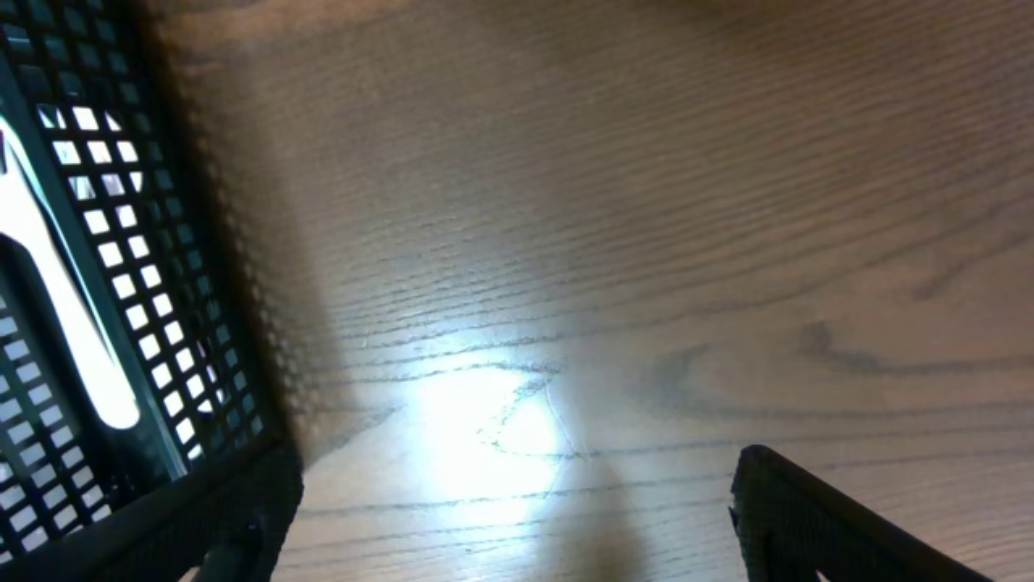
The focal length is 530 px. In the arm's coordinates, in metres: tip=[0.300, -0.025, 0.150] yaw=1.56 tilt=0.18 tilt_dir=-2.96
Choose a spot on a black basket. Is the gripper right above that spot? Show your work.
Black basket: pixel (105, 168)
Where the gripper would land: (526, 277)
Error right in the image ~ -0.156 m
Error up in the image ~ 0.052 m
Image right, in the arm's axes = (cos(yaw), sin(yaw)) = (cos(1.56), sin(1.56)) = (0.011, 1.000)
Image up, in the arm's axes = (-sin(yaw), cos(yaw)) = (-1.000, 0.011)
Move = error right * image right + error up * image up = -0.156 * (0.011, 1.000) + 0.052 * (-1.000, 0.011) = (-0.054, -0.155) m
Target = tip + move = (0.300, -0.025) + (-0.054, -0.155) = (0.246, -0.180) m
Distance to move = sqrt((-0.054)**2 + (-0.155)**2) = 0.164 m
Lined up (within 0.02 m)? 0.164 >= 0.02, so no
